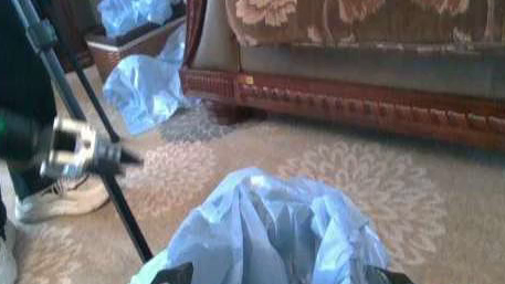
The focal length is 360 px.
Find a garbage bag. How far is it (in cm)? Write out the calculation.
Pixel: (141, 86)
Opposite edges: (141, 55), (173, 112)
Size in the image = sqrt((173 - 141)^2 + (112 - 55)^2) = 65 px
True size ≈ 25.8 cm
Distance = focal length * true size / size in the image = 360 * 25.8 / 65 = 142.9 cm
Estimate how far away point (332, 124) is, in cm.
112.5
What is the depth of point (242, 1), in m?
0.926
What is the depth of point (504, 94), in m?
0.738
